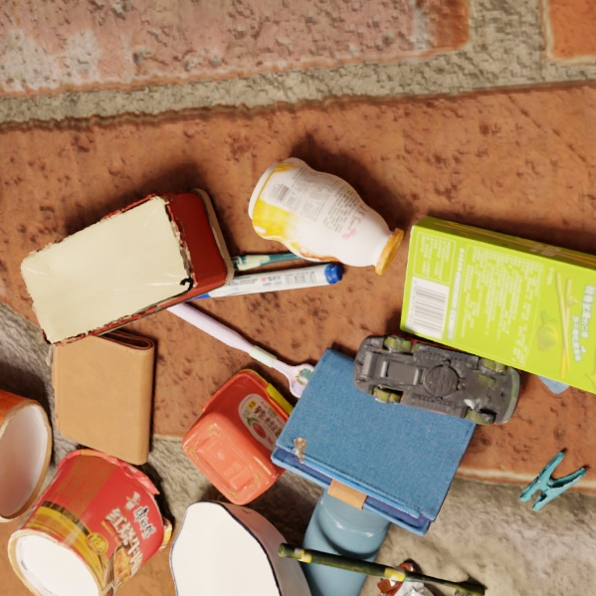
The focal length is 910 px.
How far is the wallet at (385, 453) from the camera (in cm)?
70.7
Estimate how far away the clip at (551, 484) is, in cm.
69.1
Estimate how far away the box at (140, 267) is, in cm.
74.7
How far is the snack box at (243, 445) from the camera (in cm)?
77.2
